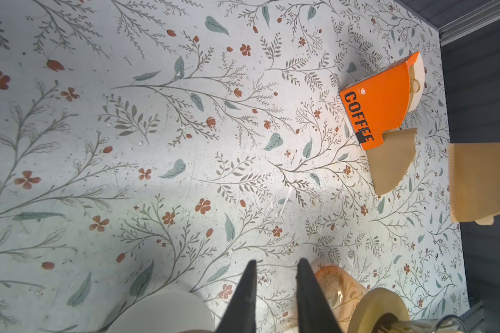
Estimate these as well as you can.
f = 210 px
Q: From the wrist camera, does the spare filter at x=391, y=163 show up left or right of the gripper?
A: Pretty sure it's right.
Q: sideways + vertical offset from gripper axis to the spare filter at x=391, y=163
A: It's 0.193 m right and 0.089 m down in the gripper's frame.
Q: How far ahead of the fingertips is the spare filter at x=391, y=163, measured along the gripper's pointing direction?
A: 0.242 m more.
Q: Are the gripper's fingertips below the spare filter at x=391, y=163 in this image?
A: Yes.
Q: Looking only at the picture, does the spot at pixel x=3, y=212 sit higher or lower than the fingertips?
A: In the picture, the spot at pixel x=3, y=212 appears higher than the fingertips.
